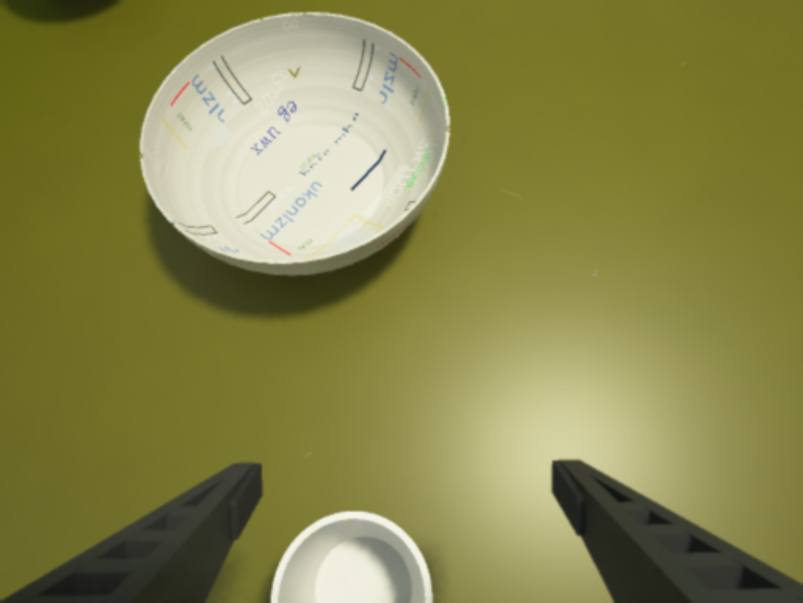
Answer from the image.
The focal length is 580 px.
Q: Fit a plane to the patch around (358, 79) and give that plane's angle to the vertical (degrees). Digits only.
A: 40
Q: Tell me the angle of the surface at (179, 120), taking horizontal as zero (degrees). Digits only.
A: 67
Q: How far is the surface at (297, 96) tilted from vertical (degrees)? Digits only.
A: 50
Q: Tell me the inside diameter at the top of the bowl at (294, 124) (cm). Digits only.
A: 13
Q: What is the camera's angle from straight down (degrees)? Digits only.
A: 23
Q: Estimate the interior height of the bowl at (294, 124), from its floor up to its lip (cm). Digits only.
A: 4
